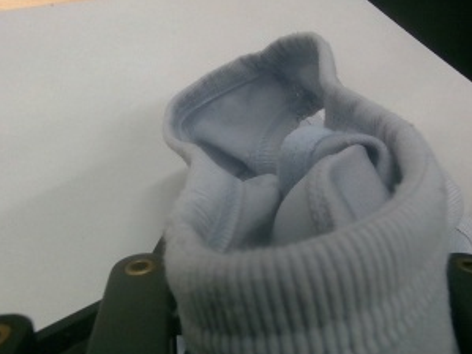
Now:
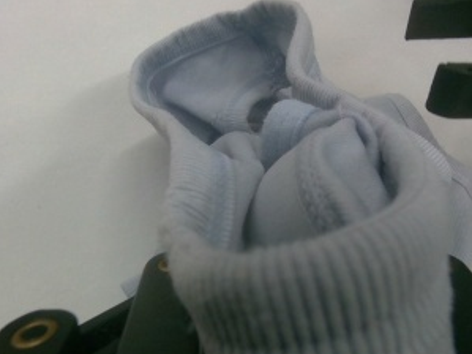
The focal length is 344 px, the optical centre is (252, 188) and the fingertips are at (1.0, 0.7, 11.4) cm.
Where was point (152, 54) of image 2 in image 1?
[183, 97]
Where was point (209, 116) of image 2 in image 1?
[242, 155]
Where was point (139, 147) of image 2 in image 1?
[169, 180]
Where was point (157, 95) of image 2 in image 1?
[188, 133]
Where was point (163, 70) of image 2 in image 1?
[194, 111]
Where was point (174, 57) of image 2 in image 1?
[203, 99]
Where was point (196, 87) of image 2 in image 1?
[226, 126]
